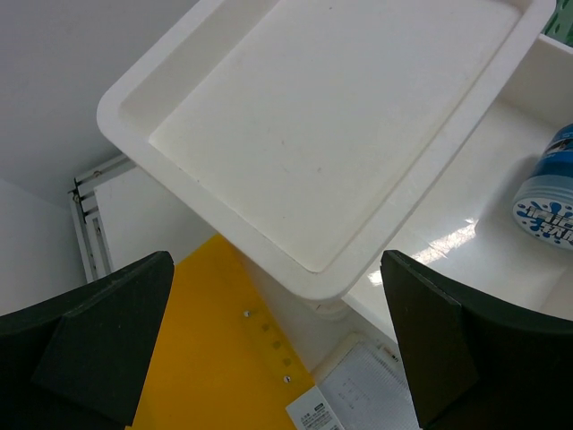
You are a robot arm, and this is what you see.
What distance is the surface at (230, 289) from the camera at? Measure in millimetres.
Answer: About 437 mm
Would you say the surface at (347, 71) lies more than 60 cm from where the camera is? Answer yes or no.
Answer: No
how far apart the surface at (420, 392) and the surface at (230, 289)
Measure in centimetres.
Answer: About 35.0 cm
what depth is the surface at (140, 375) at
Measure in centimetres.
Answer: About 11.8 cm
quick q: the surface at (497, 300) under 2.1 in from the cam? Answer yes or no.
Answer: No
